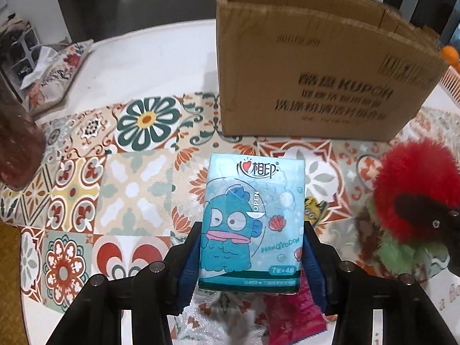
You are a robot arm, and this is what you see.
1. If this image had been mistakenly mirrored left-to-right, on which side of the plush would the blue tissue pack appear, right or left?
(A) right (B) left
A
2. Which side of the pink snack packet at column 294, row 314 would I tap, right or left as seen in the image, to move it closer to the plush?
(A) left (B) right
A
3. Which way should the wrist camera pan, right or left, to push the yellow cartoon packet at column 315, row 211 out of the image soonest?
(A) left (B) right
A
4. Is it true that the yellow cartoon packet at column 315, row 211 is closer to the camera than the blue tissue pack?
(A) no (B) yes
A
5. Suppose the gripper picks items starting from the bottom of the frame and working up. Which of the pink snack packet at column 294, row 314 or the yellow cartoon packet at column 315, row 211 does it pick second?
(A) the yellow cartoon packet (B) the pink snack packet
A
